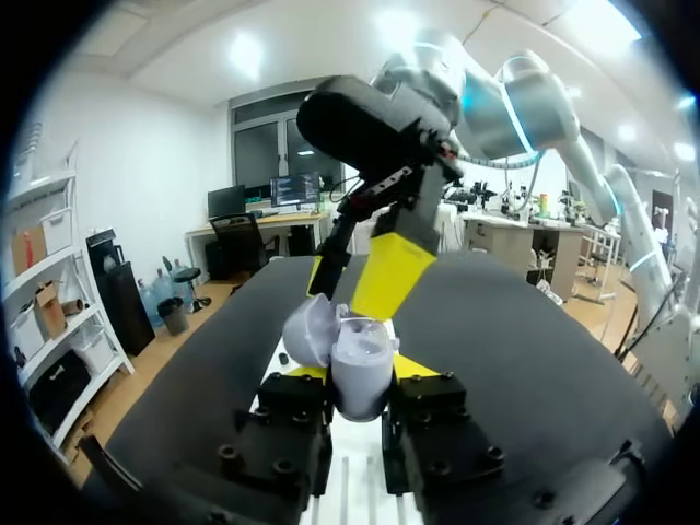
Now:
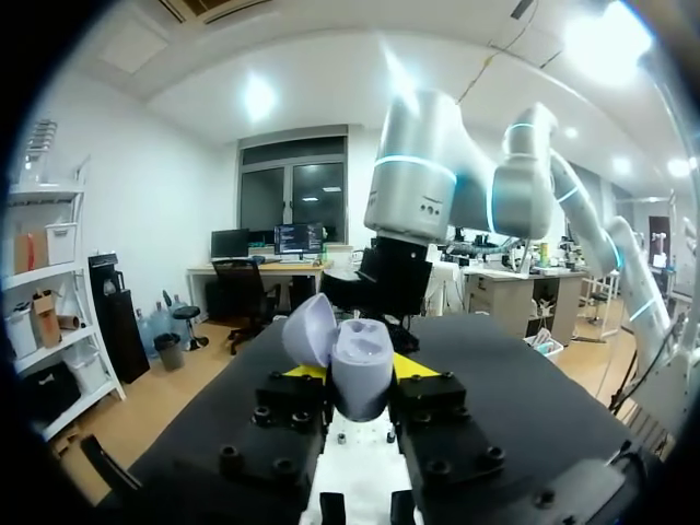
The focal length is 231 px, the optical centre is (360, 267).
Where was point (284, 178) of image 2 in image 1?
[278, 132]
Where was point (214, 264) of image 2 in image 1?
[212, 222]
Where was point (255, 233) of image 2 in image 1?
[251, 189]
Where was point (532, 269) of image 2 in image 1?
[531, 219]
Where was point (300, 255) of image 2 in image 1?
[297, 205]
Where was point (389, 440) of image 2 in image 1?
hidden
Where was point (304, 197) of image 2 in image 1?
[299, 150]
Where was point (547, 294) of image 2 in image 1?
[546, 246]
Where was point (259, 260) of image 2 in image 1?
[257, 215]
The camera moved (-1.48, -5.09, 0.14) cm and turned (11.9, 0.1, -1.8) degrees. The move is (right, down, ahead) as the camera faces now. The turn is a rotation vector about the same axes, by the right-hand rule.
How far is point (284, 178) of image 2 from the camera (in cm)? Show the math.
Same point in image 1: (278, 132)
Lens distortion: too large to triangulate
Depth by eye ≈ 293.2 cm
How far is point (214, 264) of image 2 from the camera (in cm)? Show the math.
Same point in image 1: (212, 222)
Lens distortion: too large to triangulate
Depth by eye ≈ 168.6 cm
